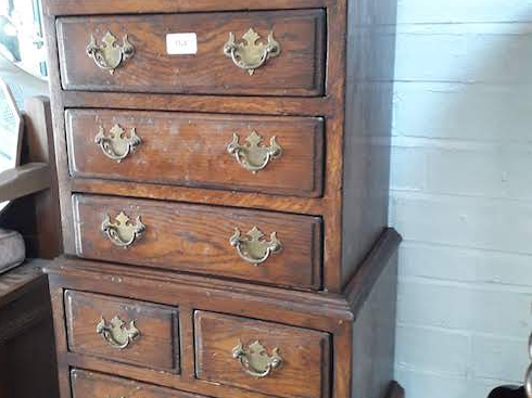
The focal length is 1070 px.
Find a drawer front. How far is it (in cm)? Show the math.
Pixel: (195, 53)
Edges: (61, 53), (324, 53)
Apparent span = 324 - 61 = 263 px
Actual span ≈ 30.8 cm
Distance = focal length × actual span / apparent span = 1070 × 30.8 / 263 = 125.3 cm
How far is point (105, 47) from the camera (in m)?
1.30
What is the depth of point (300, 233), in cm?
125.7
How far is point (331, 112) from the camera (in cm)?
121.0
